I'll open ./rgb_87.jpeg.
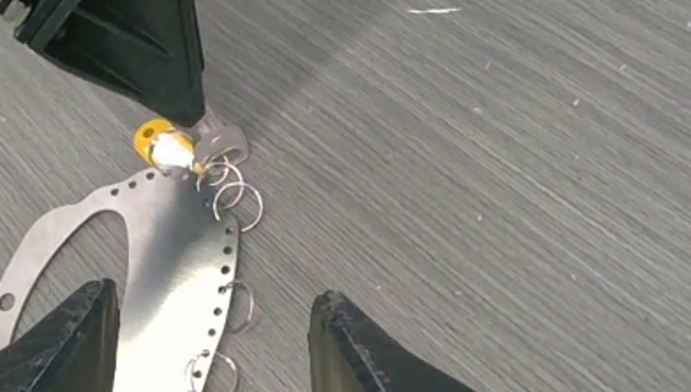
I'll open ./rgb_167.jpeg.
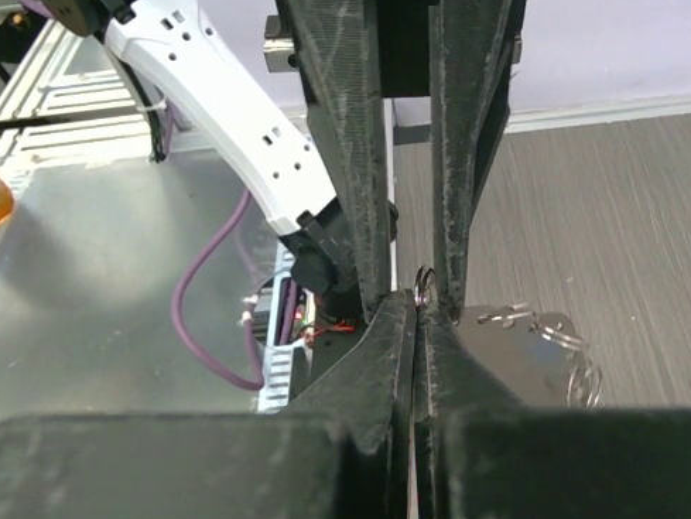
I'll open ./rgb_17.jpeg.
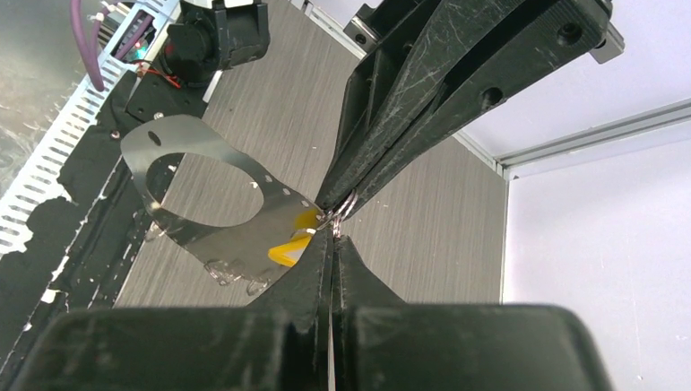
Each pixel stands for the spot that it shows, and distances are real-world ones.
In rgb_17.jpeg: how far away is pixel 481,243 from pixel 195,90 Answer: Approx. 25.5 in
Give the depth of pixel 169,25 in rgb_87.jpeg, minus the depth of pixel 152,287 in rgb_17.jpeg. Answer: -5.4 in
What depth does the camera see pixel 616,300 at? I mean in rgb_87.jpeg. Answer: Approx. 12.6 in
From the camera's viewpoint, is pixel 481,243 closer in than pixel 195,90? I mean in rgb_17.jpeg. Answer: No
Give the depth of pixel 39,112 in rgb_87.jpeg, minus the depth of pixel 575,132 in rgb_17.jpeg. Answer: -19.1 in
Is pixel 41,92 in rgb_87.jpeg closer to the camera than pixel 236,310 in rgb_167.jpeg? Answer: Yes
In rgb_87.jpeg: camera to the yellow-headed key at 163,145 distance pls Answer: Approx. 14.7 in
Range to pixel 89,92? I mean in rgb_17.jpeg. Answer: Approx. 16.5 in
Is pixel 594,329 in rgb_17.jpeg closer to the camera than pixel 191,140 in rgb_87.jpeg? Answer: No
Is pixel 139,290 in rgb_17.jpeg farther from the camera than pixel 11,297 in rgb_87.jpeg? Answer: Yes
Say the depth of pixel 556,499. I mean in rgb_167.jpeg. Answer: Approx. 1.2 in
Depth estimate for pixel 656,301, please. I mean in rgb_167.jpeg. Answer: Approx. 21.2 in
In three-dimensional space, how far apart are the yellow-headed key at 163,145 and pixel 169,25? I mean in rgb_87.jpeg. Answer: Approx. 3.9 in
